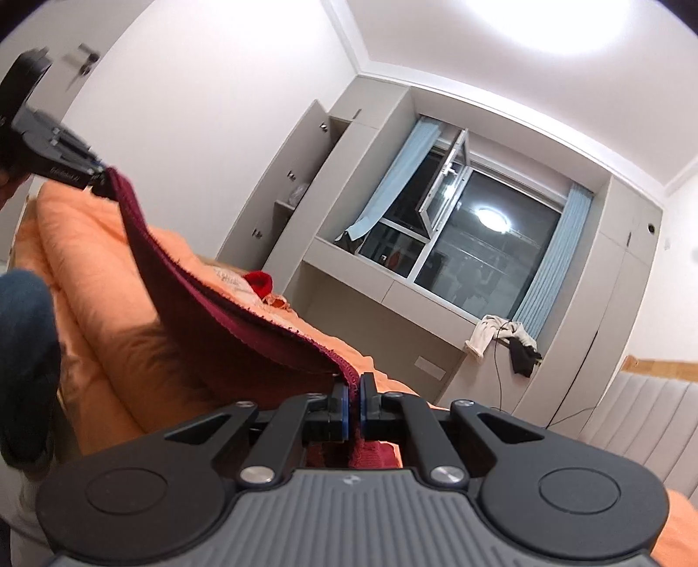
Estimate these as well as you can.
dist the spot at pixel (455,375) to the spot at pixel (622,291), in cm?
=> 140.6 centimeters
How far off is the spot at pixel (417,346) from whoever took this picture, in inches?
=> 103.3 inches
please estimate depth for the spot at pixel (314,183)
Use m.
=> 2.499 meters
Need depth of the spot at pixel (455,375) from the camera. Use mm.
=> 1991 millimeters
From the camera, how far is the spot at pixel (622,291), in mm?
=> 1708 millimeters
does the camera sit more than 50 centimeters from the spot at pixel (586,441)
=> yes
